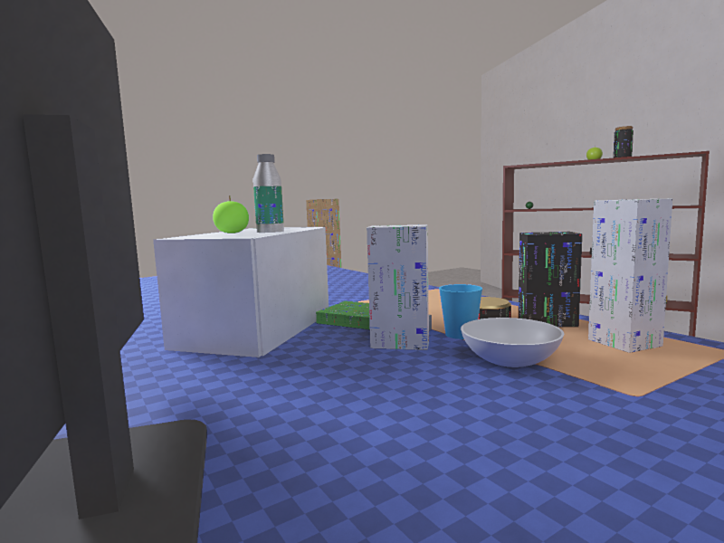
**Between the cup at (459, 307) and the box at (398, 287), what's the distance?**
About 0.110 m.

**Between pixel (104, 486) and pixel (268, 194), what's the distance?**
About 0.540 m.

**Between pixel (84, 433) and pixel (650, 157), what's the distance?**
About 2.432 m.

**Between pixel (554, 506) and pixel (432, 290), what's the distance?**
About 0.820 m.

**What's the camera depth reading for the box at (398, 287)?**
About 0.669 m.

